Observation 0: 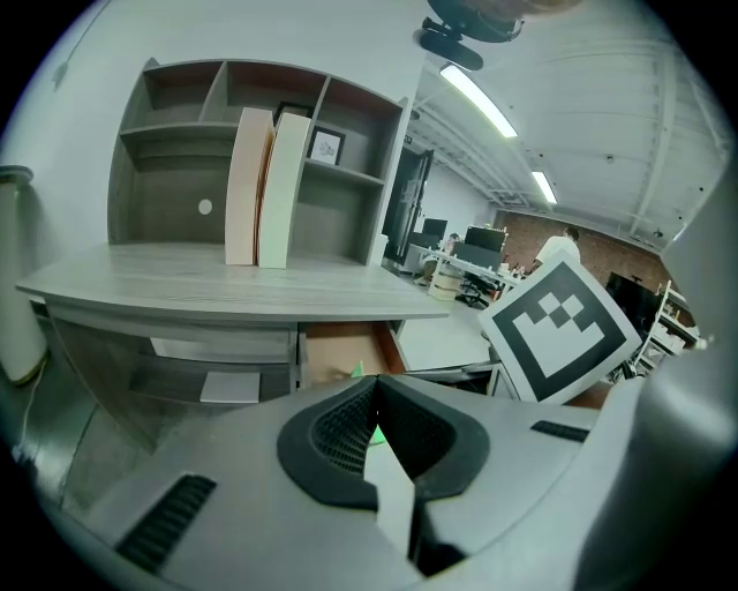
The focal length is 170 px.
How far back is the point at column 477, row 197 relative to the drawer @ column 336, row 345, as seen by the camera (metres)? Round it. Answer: 3.3 metres behind.
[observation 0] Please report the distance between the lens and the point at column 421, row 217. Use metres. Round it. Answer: I'd estimate 3.3 metres.
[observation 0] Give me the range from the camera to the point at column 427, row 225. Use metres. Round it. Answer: The point at column 427, row 225 sits about 3.1 metres away.
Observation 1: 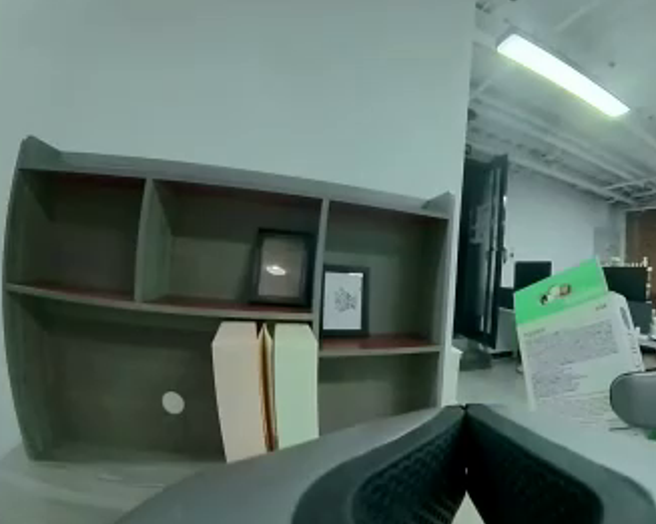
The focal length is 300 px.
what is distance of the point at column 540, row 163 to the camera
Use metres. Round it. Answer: It's about 3.0 metres away.
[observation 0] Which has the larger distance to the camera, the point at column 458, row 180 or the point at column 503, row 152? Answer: The point at column 458, row 180, by depth.
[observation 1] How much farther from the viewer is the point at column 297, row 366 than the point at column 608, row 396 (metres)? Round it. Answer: It's 0.3 metres deeper.
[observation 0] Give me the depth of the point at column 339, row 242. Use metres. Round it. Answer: The depth is 0.6 metres.
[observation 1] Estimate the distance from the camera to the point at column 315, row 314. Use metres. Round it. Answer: It's 0.6 metres away.
